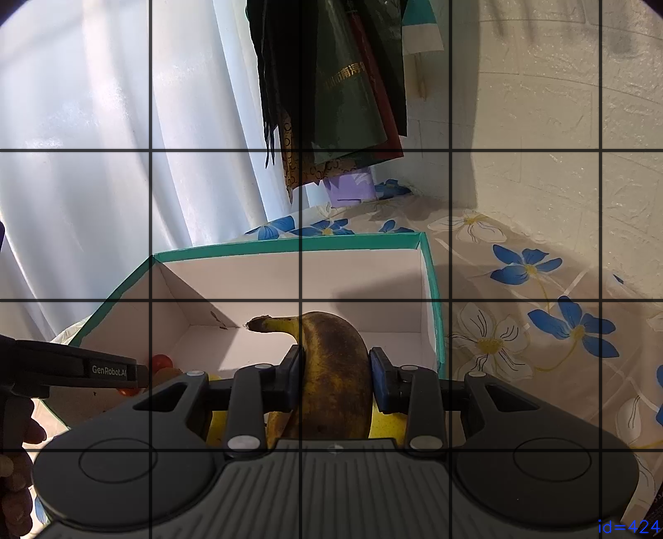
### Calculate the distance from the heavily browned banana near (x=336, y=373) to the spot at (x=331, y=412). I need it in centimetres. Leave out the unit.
1.6

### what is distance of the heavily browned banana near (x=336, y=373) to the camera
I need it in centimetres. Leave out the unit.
10.7

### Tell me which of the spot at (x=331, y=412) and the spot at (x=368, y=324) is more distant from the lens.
spot at (x=368, y=324)

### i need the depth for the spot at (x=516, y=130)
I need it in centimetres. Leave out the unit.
32.4

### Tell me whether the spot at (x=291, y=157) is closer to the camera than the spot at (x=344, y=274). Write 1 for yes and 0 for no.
0

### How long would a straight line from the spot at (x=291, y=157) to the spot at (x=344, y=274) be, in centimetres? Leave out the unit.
18.8

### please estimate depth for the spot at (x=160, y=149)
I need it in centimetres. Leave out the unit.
42.8

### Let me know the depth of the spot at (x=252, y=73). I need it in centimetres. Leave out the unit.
42.6

